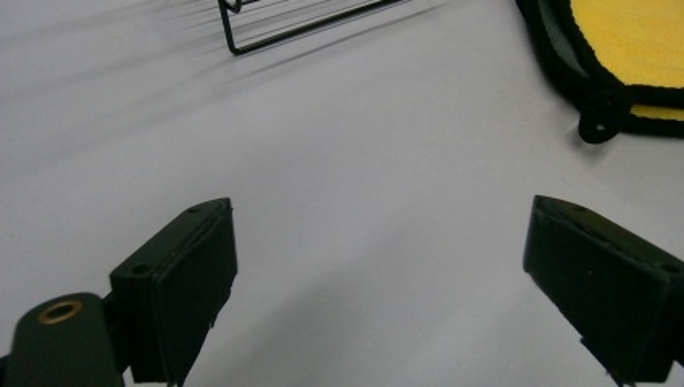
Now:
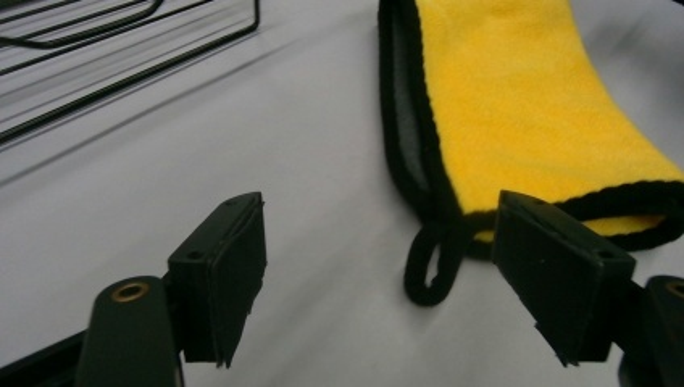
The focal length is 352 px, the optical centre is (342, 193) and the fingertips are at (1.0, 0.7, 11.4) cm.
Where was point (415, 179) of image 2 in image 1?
[577, 71]
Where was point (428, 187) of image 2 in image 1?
[588, 76]
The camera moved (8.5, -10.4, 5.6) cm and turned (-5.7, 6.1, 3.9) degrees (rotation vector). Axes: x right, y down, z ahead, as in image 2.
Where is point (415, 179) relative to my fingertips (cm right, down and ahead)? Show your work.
Same point in image 1: (577, 71)
Lens distortion: small
Without the rotation = (577, 71) rotated by (5.7, -6.1, -3.9) degrees = (525, 25)
Parallax in y = 25 − 179 = -154 px
Pixels from centre = 25 − 193 = -168 px
Depth = (focal length × move down − pixels from centre × move ahead) / parallax = (352 × (-10.4) − (-168) × 5.6) / (-154) = (-3660.8 − (-940.8)) / (-154) = -2720 / (-154) = 17.7 cm
Right of the camera = (x − centre x) × depth / focal length = (415 − 342) × 17.7 / 352 = 3.7 cm
Down from the camera = (y − centre y) × depth / focal length = (179 − 193) × 17.7 / 352 = -0.7 cm
Offset = (right, down, depth) − fingertips = (3.7, -0.7, 17.7) − (1.0, 0.7, 11.4) = (2.7, -1.4, 6.3) cm
Would the fingertips close on that exact spot? no
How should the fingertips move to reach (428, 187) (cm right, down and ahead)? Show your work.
Same point in image 1: (588, 76)
Lens distortion: small
Without the rotation = (588, 76) rotated by (5.7, -6.1, -3.9) degrees = (535, 30)
Parallax in y = 30 − 187 = -157 px
Pixels from centre = 30 − 193 = -163 px
Depth = (focal length × move down − pixels from centre × move ahead) / parallax = (352 × (-10.4) − (-163) × 5.6) / (-157) = (-3660.8 − (-912.8)) / (-157) = -2748 / (-157) = 17.5 cm
Right of the camera = (x − centre x) × depth / focal length = (428 − 342) × 17.5 / 352 = 4.3 cm
Down from the camera = (y − centre y) × depth / focal length = (187 − 193) × 17.5 / 352 = -0.3 cm
Offset = (right, down, depth) − fingertips = (4.3, -0.3, 17.5) − (1.0, 0.7, 11.4) = (3.3, -1.0, 6.1) cm
Would the fingertips close on that exact spot? no
